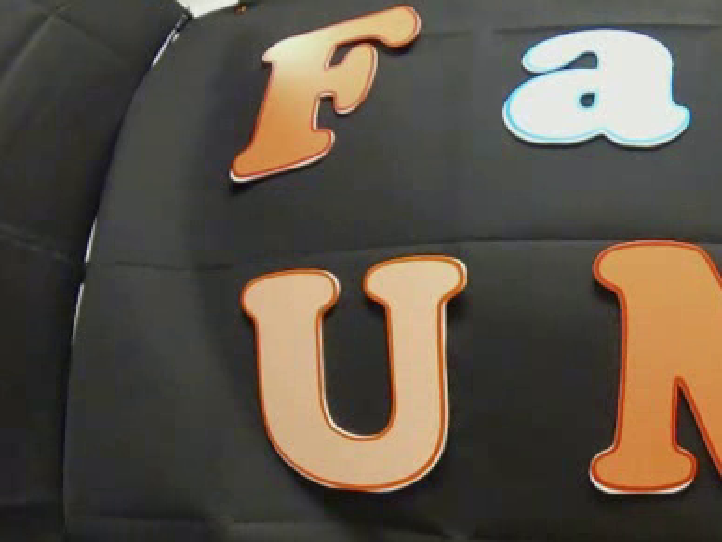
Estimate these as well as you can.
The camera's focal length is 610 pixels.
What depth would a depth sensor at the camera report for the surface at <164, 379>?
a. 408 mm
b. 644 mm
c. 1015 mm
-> b
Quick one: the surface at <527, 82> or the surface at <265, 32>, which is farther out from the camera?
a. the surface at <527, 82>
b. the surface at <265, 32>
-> b
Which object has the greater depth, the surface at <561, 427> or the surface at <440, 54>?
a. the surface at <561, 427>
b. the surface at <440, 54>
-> b
